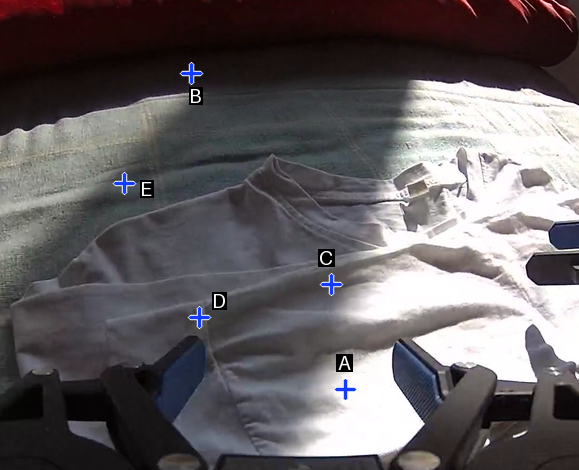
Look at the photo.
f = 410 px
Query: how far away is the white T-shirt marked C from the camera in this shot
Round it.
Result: approx. 9 inches
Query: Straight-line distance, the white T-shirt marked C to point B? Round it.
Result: approx. 11 inches
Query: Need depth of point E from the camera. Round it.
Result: approx. 10 inches
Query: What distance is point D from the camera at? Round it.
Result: approx. 8 inches
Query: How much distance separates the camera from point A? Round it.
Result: approx. 7 inches
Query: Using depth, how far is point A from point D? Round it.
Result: approx. 3 inches
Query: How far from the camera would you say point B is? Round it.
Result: approx. 15 inches
